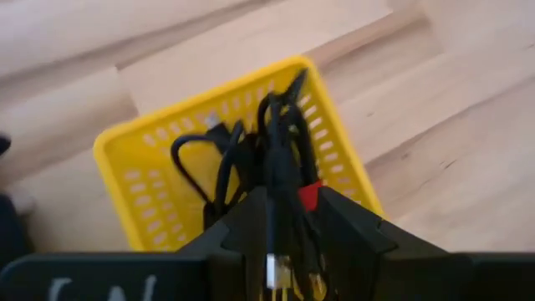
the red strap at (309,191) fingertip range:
0.9 inches
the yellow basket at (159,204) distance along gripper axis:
1.4 inches
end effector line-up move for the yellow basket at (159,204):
2.8 inches to the left and 0.9 inches down
